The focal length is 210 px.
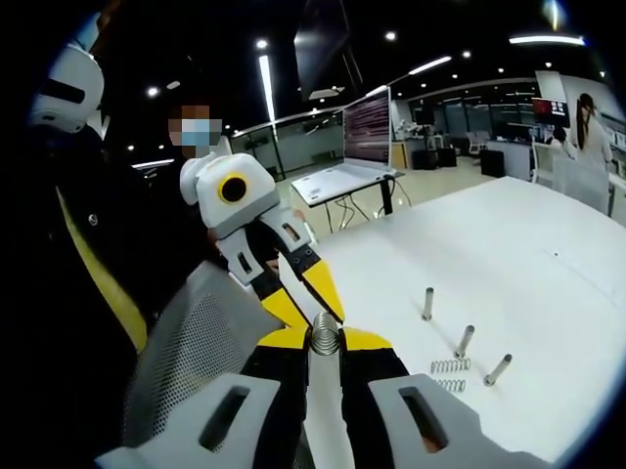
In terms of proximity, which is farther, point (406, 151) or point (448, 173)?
point (406, 151)

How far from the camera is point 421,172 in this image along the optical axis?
407.1cm

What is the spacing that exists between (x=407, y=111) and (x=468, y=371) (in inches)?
234.50

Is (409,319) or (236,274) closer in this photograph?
(236,274)

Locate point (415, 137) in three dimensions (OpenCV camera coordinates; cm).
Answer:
(224.7, -242.9, 416.5)

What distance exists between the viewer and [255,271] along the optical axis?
165 millimetres

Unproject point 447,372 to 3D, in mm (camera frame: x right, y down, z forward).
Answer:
(157, 167, 181)

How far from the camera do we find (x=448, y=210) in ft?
1.877

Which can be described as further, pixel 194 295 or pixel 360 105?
pixel 360 105

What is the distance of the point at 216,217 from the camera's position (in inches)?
6.62

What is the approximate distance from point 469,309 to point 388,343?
270 millimetres

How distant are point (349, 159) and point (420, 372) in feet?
2.422

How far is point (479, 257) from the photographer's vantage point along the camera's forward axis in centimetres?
34.3

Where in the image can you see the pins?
(465, 340)

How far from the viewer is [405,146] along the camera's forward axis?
13.783 feet

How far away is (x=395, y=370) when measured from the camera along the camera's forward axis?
0.064m

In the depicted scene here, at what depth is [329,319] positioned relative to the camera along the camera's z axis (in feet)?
0.421

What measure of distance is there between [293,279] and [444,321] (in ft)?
1.063
